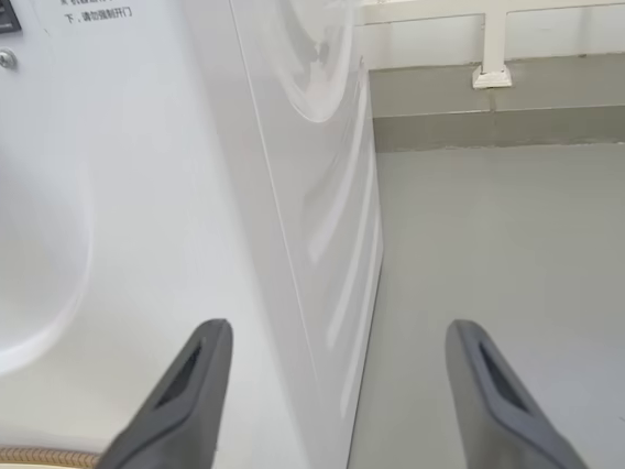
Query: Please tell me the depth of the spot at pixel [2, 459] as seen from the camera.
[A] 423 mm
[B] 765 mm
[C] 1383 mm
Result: [A] 423 mm
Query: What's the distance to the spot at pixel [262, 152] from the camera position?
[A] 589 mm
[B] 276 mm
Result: [B] 276 mm
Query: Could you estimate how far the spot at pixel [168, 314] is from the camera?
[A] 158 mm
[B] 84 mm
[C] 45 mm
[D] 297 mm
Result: [D] 297 mm
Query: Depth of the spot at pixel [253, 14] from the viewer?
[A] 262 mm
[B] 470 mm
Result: [A] 262 mm
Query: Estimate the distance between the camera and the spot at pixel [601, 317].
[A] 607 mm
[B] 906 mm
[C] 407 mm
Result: [A] 607 mm
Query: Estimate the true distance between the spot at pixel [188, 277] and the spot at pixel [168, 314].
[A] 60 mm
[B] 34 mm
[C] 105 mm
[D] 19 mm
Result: [B] 34 mm
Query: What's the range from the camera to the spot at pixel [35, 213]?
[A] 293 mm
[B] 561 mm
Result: [A] 293 mm
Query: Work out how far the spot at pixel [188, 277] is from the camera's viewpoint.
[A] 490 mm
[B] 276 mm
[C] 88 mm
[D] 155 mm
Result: [B] 276 mm
